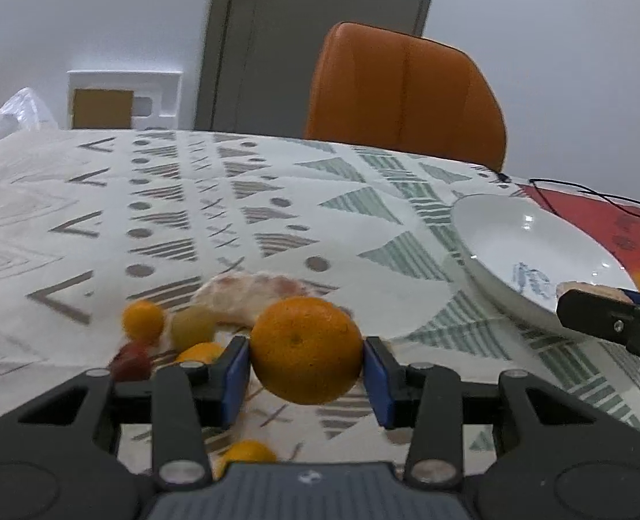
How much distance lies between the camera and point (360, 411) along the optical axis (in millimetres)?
222

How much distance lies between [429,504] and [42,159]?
1.510 feet

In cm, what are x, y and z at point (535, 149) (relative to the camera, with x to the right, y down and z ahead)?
(64.2, -32.1, 113.1)

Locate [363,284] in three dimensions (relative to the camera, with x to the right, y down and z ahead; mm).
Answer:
(32, 18, 313)

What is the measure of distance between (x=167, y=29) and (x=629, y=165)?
1569 mm

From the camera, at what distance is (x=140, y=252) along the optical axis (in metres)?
0.281

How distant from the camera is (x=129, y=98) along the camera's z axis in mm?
1438

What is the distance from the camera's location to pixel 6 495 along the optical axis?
1.74 inches

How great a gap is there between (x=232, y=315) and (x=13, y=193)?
0.247 metres

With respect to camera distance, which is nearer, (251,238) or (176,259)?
(176,259)

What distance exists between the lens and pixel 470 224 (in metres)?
0.385

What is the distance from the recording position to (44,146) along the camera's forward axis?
394mm

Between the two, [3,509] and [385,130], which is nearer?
[3,509]

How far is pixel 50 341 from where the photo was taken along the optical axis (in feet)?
0.668

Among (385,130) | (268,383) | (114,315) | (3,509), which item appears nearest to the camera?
(3,509)

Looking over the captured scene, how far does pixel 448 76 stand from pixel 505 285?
0.693 m

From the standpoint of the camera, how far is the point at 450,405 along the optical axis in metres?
0.083

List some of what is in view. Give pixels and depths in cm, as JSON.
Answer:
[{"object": "greenish fruit", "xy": [193, 326], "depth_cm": 22.0}]
